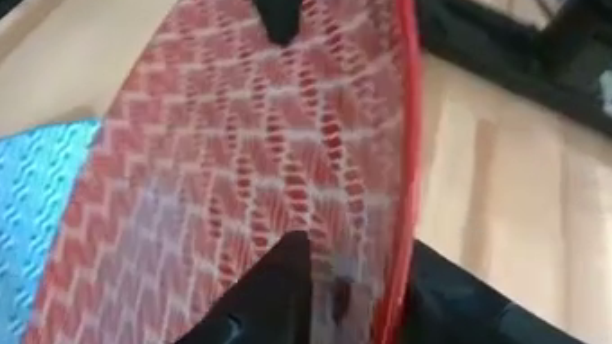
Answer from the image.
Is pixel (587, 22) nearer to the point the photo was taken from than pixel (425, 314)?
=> No
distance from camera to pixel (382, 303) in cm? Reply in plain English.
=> About 8.3 cm.
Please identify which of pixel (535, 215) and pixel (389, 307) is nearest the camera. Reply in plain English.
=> Pixel (389, 307) is nearer.
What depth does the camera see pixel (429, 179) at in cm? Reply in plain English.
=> 36.2 cm.
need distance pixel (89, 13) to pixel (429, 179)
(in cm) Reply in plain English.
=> Approximately 23.2 cm.
